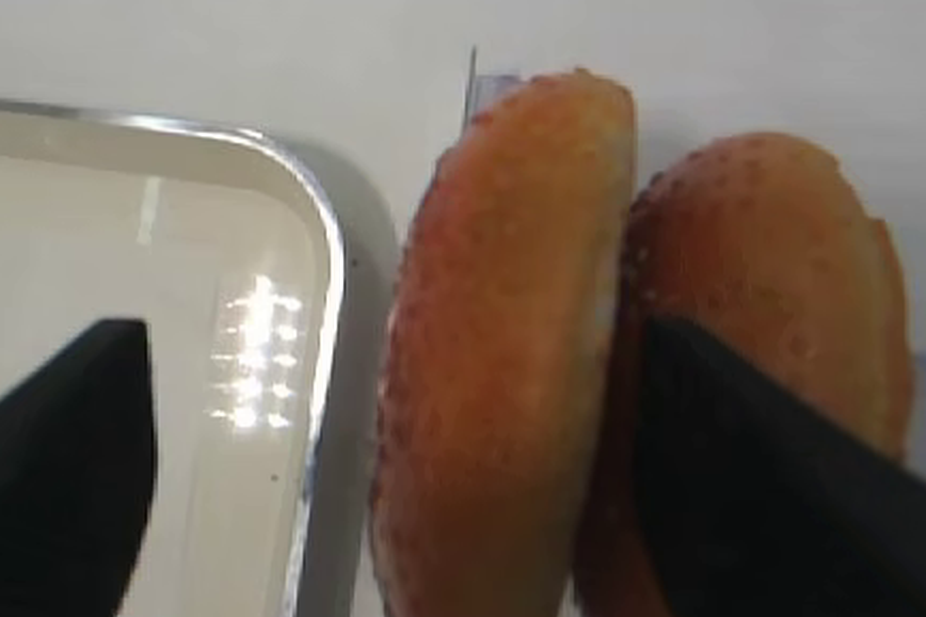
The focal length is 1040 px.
Question: What's the range from the camera to the tray @ x=88, y=355? Roughly is fine. Answer in a sentence.
Answer: The depth of the tray @ x=88, y=355 is 4 inches.

